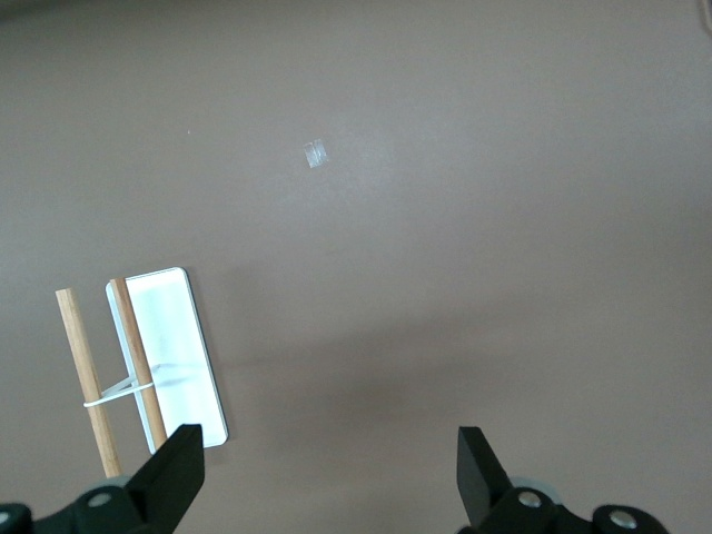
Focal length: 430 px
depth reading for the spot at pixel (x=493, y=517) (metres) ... 0.098
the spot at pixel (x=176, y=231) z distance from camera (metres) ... 0.548
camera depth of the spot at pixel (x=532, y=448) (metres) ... 0.557
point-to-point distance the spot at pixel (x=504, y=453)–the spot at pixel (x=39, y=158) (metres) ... 0.709
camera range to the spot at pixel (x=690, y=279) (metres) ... 0.529
